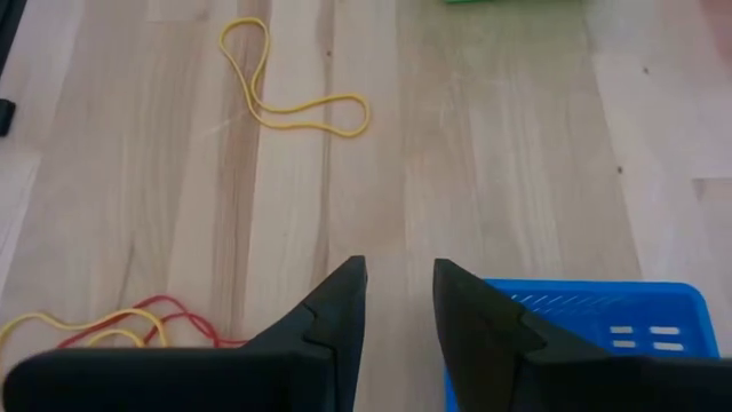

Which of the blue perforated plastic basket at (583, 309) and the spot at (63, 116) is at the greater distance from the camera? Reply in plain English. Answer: In this photo, of the blue perforated plastic basket at (583, 309) and the spot at (63, 116), the more distant one is the spot at (63, 116).
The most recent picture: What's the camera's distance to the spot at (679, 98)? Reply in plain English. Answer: The depth of the spot at (679, 98) is 0.256 m.
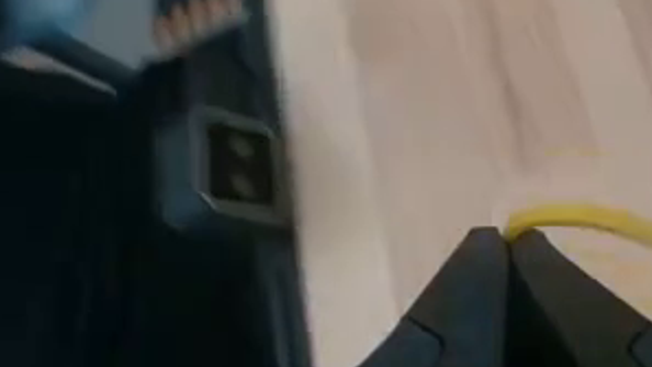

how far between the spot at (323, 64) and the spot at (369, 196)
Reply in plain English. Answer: The spot at (369, 196) lies at a distance from the spot at (323, 64) of about 0.070 m.
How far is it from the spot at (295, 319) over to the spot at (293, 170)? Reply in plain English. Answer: As the crow flies, the spot at (295, 319) to the spot at (293, 170) is 0.065 m.
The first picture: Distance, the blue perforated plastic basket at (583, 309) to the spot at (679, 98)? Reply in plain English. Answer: As the crow flies, the blue perforated plastic basket at (583, 309) to the spot at (679, 98) is 0.179 m.
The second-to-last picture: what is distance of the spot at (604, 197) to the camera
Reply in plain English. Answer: The estimated depth of the spot at (604, 197) from the camera is 0.233 m.
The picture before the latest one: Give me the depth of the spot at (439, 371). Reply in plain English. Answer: Seen from the camera, the spot at (439, 371) lies at a depth of 0.202 m.
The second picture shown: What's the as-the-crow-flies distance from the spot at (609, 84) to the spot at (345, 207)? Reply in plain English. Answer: The spot at (609, 84) and the spot at (345, 207) are 0.120 m apart.
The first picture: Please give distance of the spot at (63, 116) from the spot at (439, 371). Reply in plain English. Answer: Taking depth into account, the spot at (63, 116) and the spot at (439, 371) are 0.289 m apart.
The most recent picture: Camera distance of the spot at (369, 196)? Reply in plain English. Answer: The camera is separated from the spot at (369, 196) by 0.295 m.
